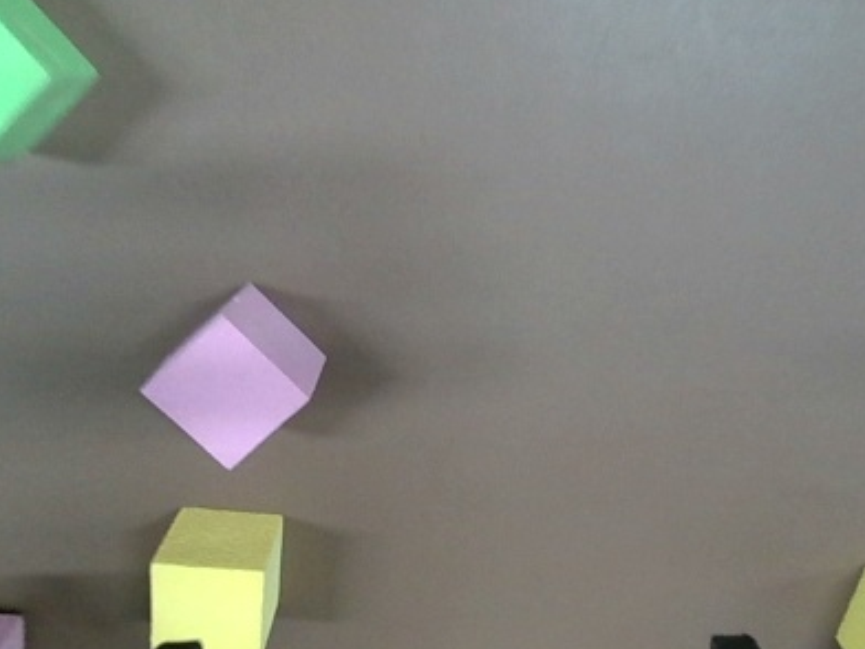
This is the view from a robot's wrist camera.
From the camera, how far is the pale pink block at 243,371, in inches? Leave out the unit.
16.7
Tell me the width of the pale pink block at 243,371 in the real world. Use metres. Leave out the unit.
0.081
